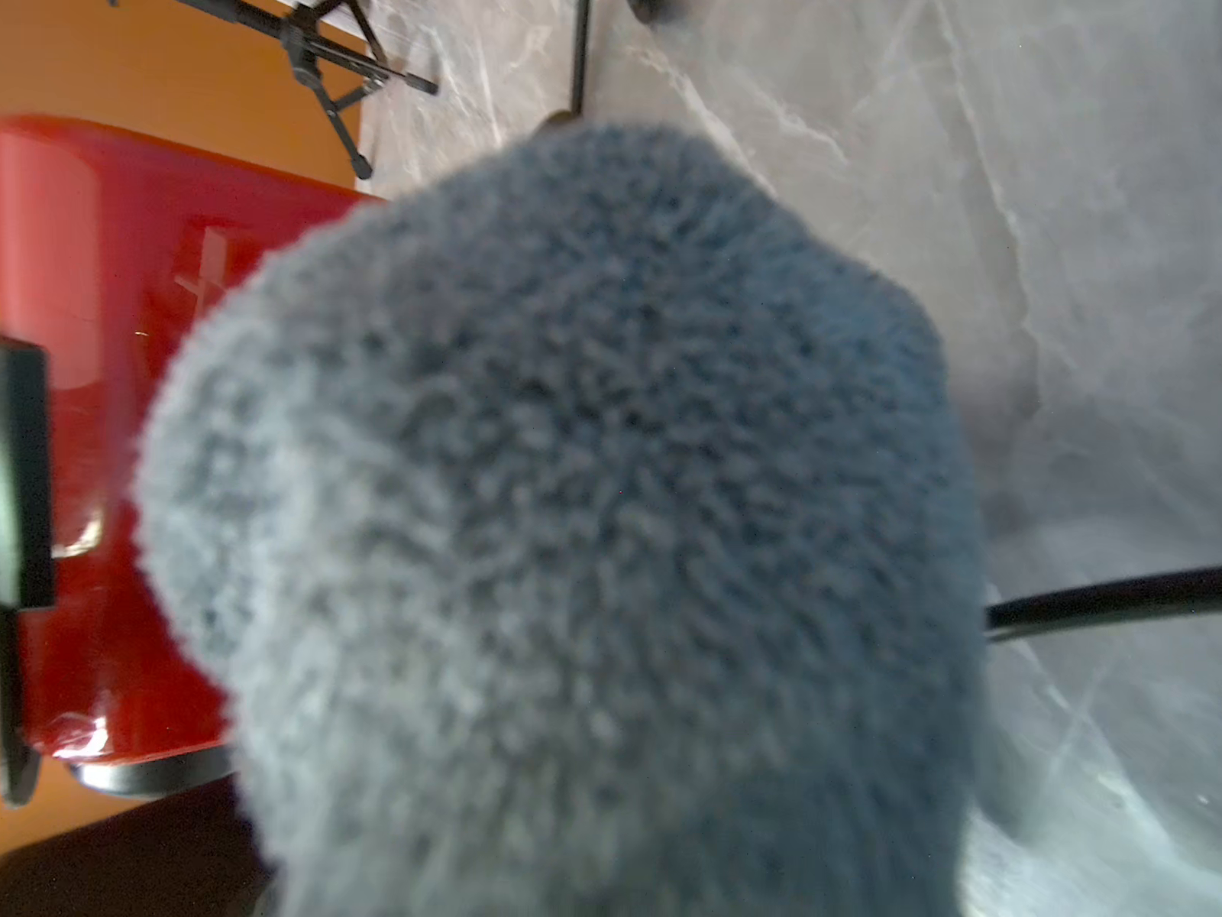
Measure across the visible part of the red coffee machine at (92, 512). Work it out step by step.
Physical size ≈ 20.1 cm
Edge pixels: (19, 804), (185, 147)
Size in pixels = √((185 - 19)² + (804 - 147)²) = 678 px
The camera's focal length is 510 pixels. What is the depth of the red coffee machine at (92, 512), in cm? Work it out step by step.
Depth = focal length · physical size / size in pixels = 510 · 20.1 / 678 = 15.1 cm
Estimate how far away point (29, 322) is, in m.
0.141
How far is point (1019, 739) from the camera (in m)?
0.121
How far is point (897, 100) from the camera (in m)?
0.143
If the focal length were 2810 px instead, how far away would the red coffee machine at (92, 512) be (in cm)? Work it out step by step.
Depth = focal length · physical size / size in pixels = 2810 · 20.1 / 678 = 83.3 cm
